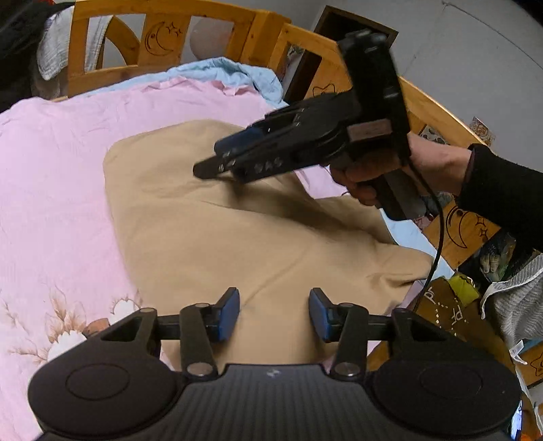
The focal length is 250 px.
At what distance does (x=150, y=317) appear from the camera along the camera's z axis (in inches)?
3.39

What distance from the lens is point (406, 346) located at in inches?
2.52

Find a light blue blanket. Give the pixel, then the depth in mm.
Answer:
(234, 73), 605 mm

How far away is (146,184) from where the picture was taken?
8.91 inches

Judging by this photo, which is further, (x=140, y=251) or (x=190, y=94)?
(x=190, y=94)

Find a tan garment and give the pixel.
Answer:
(217, 234)

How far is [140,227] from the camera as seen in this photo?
0.19 meters

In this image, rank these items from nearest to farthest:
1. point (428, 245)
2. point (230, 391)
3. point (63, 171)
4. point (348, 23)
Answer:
1. point (230, 391)
2. point (63, 171)
3. point (428, 245)
4. point (348, 23)

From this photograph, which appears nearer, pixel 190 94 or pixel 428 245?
pixel 428 245

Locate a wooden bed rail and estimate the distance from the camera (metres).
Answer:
(163,41), 0.476 metres

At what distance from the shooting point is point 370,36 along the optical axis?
12.1 centimetres

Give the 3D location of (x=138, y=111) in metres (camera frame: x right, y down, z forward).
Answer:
(-0.255, -0.222, 0.389)

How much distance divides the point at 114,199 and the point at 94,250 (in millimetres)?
57

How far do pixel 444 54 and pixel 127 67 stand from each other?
221.3 cm

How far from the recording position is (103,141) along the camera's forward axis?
0.31 metres

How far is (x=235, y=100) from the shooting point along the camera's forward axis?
54.5 centimetres

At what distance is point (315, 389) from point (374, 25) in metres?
2.67

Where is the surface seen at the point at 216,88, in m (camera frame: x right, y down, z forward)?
(-0.145, -0.359, 0.557)

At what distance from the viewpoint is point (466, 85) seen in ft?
4.27

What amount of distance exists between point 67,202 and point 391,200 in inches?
14.30
